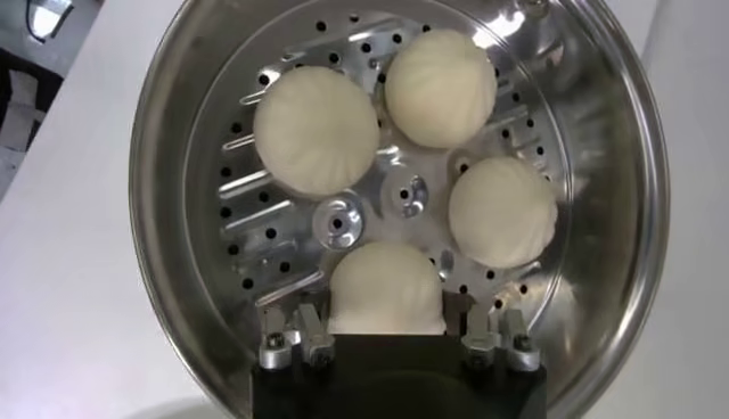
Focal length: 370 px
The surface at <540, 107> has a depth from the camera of 28 cm.
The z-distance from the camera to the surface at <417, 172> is 26 cm.
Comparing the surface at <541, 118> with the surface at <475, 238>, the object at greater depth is the surface at <541, 118>.
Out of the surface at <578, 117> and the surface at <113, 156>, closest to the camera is the surface at <578, 117>.
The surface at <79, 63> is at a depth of 34 cm.
